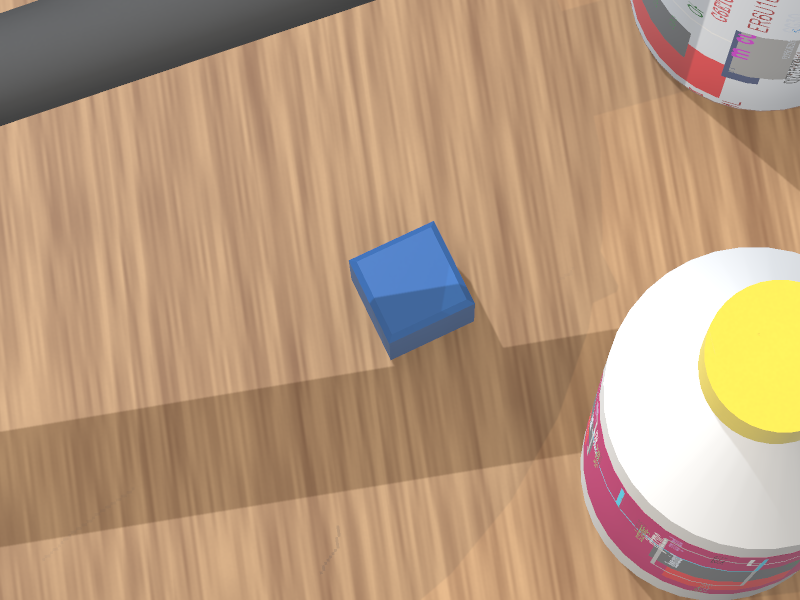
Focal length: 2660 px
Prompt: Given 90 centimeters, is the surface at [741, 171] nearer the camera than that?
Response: Yes.

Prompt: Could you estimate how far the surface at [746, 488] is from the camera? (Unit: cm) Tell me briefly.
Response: The camera is 53.3 centimeters from the surface at [746, 488].

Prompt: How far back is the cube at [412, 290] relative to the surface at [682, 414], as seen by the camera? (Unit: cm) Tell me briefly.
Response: It's 10.1 centimeters deeper.

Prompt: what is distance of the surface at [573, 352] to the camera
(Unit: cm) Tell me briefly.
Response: The depth is 65.2 centimeters.

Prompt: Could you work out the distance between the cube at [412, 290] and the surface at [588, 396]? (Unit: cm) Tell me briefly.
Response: About 5.3 centimeters apart.

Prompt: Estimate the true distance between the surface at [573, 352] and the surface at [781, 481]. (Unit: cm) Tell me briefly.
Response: 12.8 centimeters

